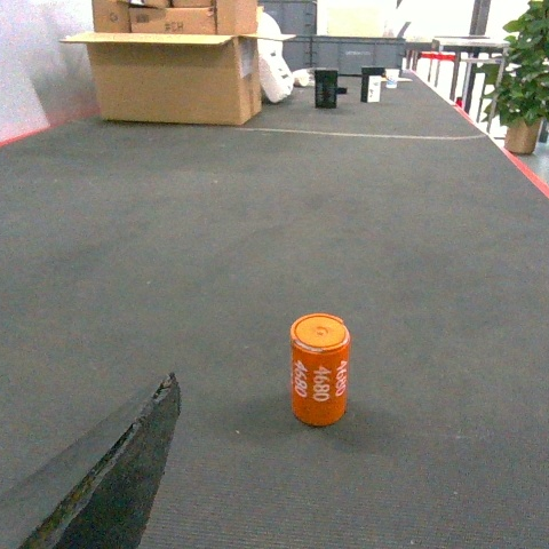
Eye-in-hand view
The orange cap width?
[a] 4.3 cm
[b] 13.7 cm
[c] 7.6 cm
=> a
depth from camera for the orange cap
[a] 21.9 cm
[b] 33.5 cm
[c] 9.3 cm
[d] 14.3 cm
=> b
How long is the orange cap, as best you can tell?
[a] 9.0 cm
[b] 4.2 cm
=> a
